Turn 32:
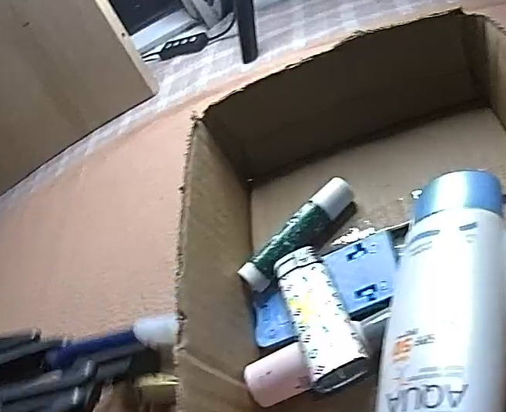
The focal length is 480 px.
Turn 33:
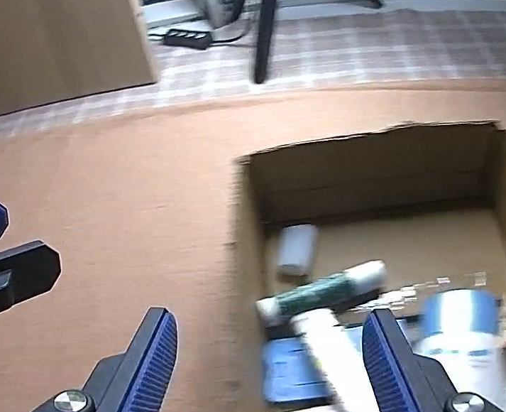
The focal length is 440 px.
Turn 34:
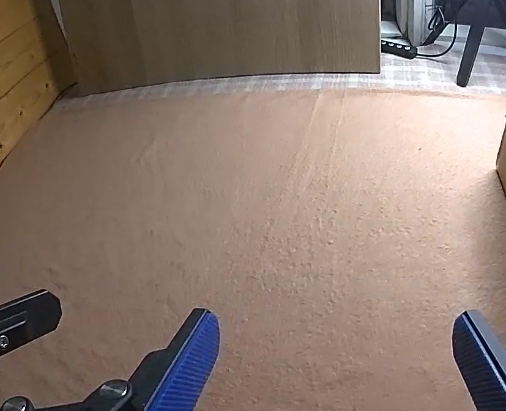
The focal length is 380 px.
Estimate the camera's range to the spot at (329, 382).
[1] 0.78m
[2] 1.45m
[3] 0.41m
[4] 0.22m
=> [4]
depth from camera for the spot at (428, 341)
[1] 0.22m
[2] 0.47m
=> [1]
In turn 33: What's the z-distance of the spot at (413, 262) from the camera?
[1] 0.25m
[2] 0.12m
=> [1]
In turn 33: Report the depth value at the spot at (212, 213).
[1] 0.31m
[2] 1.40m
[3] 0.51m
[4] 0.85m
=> [1]
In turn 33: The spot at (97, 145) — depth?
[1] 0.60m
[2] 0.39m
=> [2]
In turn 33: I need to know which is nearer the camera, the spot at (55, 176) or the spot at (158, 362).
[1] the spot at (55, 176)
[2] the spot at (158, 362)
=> [2]
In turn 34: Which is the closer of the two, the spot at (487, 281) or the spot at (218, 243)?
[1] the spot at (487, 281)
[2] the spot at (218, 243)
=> [1]
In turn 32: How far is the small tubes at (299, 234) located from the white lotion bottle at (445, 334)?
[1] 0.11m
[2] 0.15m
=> [1]
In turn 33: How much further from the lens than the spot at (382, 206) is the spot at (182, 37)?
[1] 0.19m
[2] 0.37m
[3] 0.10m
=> [1]
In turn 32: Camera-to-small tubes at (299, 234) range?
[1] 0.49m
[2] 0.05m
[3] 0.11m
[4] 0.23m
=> [4]
